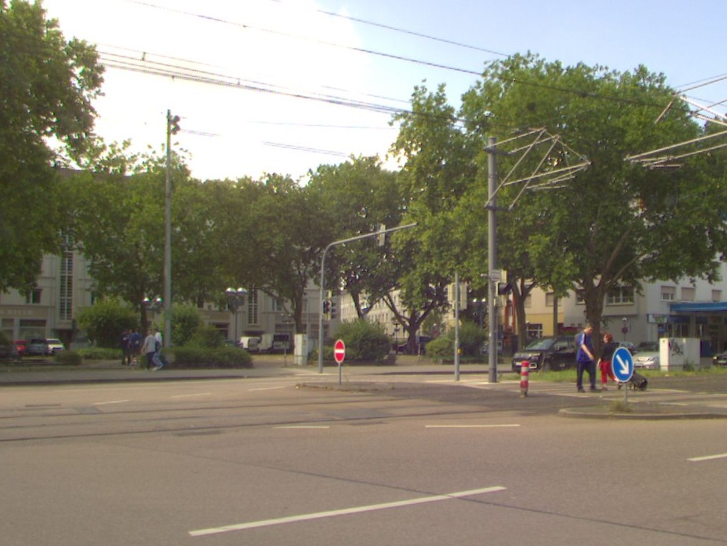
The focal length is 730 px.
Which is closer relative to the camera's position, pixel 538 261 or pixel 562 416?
pixel 562 416

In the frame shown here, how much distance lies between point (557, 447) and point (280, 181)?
204 ft

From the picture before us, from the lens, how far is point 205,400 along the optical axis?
53.5 ft

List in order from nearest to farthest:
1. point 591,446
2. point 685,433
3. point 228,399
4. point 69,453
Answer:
point 69,453 < point 591,446 < point 685,433 < point 228,399

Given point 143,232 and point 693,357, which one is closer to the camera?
point 693,357

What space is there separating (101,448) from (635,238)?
42.9 m

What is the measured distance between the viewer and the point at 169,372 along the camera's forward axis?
30.1 m

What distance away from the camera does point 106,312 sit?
4826cm

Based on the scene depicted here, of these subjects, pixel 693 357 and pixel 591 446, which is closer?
pixel 591 446

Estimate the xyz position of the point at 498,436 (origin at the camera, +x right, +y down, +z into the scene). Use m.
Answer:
(1.95, 2.27, 10.34)

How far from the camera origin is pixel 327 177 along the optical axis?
68919 millimetres

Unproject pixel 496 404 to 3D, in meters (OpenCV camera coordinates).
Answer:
(2.81, 2.67, 15.18)

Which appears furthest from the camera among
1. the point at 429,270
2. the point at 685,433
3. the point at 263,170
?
the point at 263,170

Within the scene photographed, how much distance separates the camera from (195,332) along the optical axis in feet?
134

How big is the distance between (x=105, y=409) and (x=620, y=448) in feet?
31.0

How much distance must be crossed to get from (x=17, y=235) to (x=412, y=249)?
146 ft

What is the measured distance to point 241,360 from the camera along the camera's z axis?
35234mm

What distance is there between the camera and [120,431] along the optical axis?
35.4 ft

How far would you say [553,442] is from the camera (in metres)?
9.85

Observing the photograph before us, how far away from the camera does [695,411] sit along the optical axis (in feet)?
43.9

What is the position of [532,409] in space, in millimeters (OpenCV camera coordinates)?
(3353, 2601, 14240)

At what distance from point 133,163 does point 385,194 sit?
2422 centimetres

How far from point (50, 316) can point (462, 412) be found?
75.5 m
